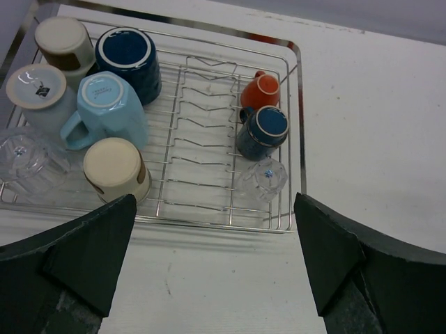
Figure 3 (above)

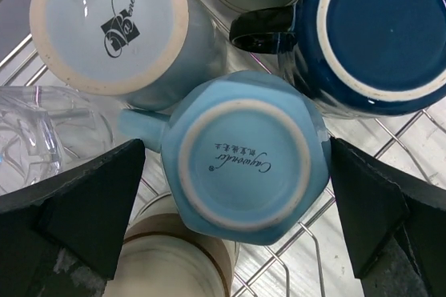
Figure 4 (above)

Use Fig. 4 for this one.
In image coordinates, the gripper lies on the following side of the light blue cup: right.
